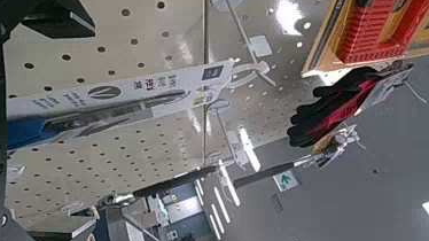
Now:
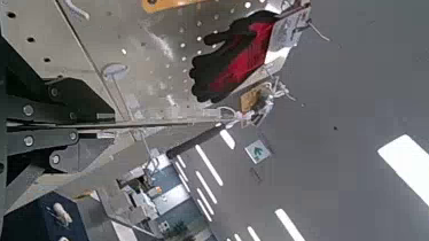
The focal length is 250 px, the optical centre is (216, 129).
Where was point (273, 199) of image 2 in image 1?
[292, 231]
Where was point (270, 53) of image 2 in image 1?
[362, 107]
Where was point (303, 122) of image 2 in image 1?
[339, 158]
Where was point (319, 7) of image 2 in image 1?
hidden
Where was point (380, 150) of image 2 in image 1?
[425, 205]
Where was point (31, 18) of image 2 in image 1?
[181, 61]
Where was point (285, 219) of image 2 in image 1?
out of view
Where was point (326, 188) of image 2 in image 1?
[354, 232]
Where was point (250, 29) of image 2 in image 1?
[359, 86]
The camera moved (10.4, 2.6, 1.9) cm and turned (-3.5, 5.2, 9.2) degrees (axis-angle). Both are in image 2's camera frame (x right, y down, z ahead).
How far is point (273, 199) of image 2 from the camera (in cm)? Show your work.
In image 1: (292, 231)
Lens distortion: small
With the camera's turn undone = (292, 231) rotated by (3.5, -5.2, -9.2) degrees = (280, 200)
Parallax in x = 280 - 273 = 7 px, too small to triangulate
Depth by eye ≈ 320.7 cm
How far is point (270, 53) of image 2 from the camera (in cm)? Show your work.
In image 1: (362, 107)
Lens distortion: small
With the camera's turn undone = (362, 107) rotated by (3.5, -5.2, -9.2) degrees = (328, 72)
Parallax in x = 328 - 270 = 58 px
Pixels from centre = 328 - 216 = 112 px
Depth = (focal length × move right - pixels from centre × move ahead) / parallax = (250 × 10.4 - 112 × 1.9) / 58 = (2600 - 212.8) / 58 = 2387.2 / 58 = 41.2 cm
